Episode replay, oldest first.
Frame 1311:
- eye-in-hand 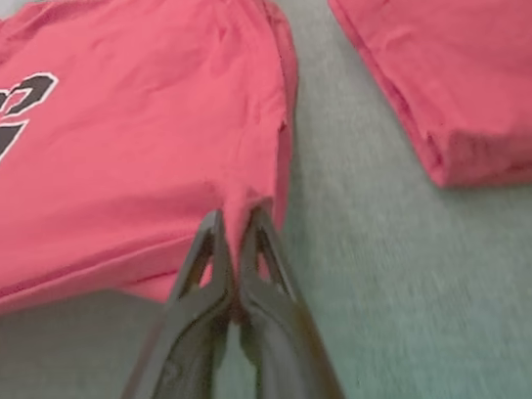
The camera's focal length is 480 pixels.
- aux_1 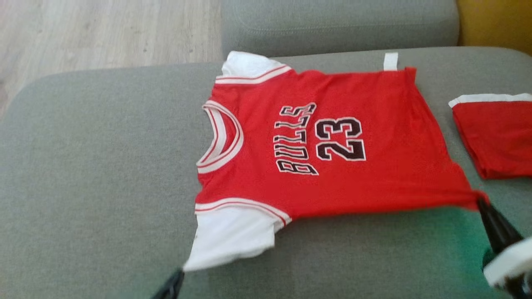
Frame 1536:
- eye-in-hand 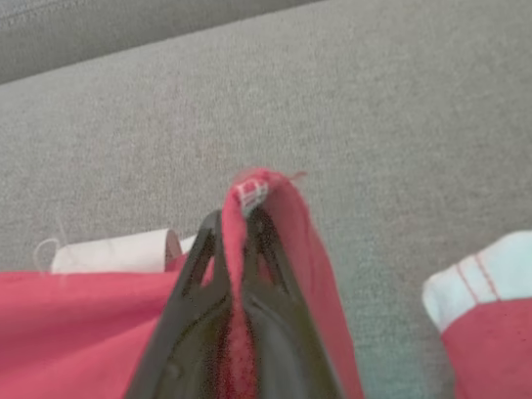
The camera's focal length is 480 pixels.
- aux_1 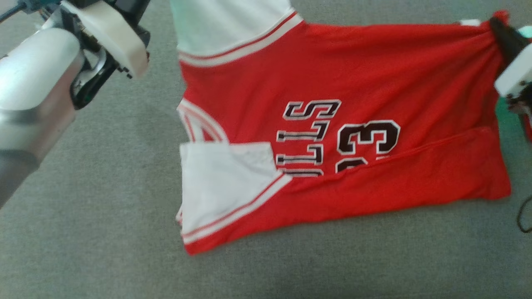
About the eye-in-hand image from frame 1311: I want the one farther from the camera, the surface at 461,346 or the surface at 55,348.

surface at 55,348

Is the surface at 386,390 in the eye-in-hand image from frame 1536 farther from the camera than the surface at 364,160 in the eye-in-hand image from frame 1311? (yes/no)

No.

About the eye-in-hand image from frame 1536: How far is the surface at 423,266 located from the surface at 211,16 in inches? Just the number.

11.3

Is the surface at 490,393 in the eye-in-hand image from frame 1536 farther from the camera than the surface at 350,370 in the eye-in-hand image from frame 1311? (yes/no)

No.

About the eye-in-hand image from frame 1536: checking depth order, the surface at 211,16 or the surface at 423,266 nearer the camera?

surface at 423,266

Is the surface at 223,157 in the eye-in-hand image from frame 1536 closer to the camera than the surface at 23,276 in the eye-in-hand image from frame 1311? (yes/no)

No.

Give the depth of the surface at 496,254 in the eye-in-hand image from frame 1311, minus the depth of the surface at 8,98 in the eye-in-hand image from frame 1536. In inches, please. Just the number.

-4.2

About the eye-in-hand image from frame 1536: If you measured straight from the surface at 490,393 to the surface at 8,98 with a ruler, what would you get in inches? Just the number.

10.9

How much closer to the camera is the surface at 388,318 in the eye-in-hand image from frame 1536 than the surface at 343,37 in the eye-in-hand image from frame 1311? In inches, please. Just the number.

3.9

